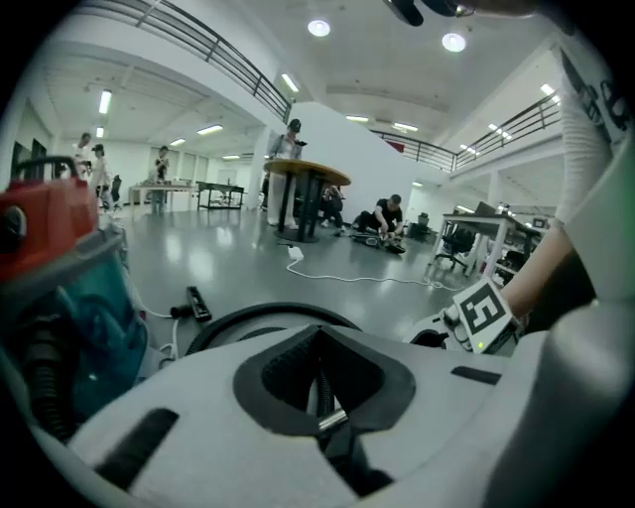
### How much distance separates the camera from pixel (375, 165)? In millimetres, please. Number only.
3575

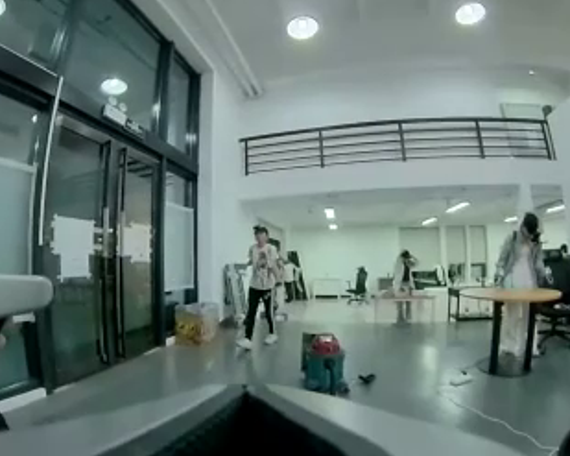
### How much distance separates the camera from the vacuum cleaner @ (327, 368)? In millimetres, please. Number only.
2227

